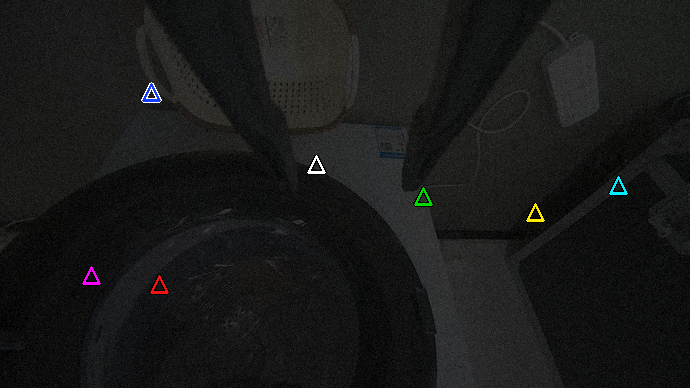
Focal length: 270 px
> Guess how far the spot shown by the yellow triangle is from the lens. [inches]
~42.0 in
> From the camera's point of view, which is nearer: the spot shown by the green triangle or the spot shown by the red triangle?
the spot shown by the red triangle
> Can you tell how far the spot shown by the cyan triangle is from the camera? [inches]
~27.4 in
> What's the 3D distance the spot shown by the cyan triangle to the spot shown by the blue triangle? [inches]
~47.7 in
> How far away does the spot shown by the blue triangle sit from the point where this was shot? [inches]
~22.8 in
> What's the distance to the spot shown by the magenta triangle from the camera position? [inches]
~12.4 in
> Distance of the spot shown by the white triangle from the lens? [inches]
~21.3 in
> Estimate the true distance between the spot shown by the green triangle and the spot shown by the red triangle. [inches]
~18.5 in
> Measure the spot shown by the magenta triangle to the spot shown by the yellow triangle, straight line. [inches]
~52.3 in
